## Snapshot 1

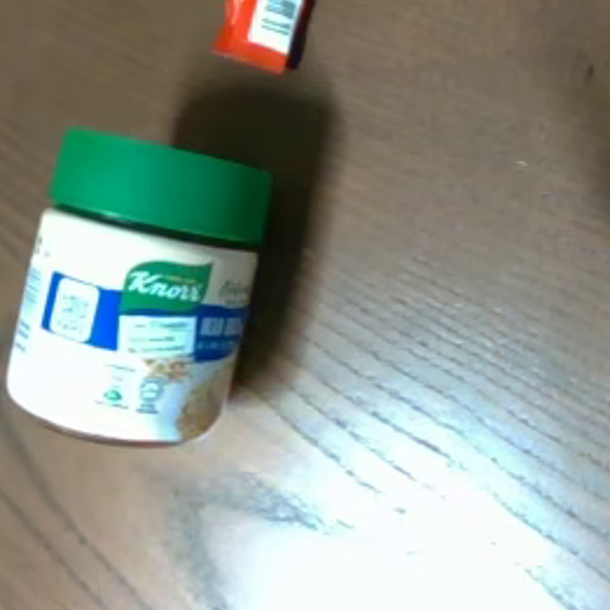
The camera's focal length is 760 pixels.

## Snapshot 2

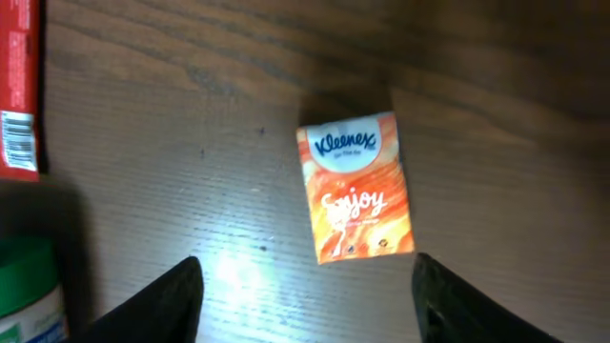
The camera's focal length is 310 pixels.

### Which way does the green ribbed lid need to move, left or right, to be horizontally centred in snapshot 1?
Right.

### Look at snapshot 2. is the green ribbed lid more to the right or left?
Left.

